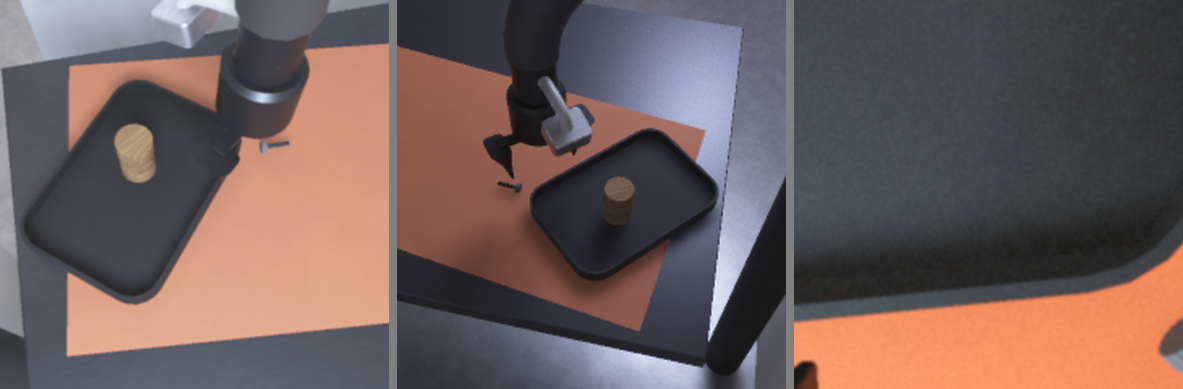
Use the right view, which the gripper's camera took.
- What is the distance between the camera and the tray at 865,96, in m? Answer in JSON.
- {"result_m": 0.174}
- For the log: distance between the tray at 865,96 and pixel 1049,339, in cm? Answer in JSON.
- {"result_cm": 7.8}
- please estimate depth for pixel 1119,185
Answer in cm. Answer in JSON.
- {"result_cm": 17.4}
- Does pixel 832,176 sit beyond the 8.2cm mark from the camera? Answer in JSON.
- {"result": true}
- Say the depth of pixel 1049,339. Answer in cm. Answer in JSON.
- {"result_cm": 18.9}
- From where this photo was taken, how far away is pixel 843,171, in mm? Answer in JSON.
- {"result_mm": 178}
